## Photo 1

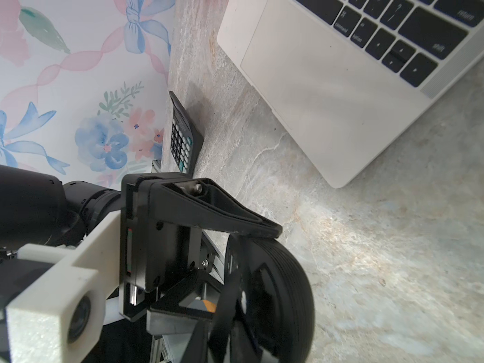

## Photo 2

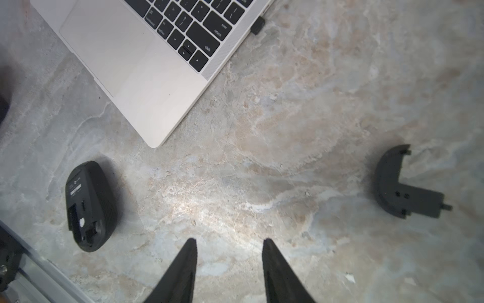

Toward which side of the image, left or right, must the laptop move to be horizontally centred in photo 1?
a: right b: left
b
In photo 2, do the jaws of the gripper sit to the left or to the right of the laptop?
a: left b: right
b
